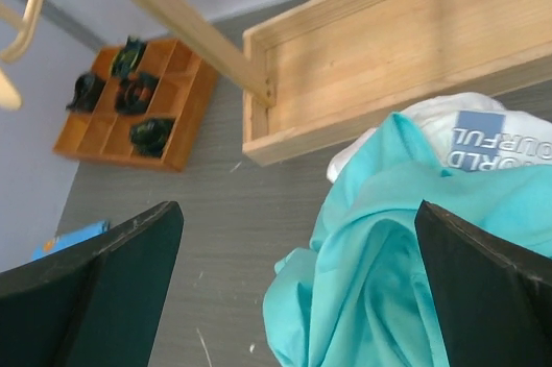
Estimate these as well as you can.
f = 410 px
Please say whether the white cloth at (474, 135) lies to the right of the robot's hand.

yep

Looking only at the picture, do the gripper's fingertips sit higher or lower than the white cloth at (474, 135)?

lower

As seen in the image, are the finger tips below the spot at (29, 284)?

nope

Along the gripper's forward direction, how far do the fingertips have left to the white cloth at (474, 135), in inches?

approx. 4.8 in

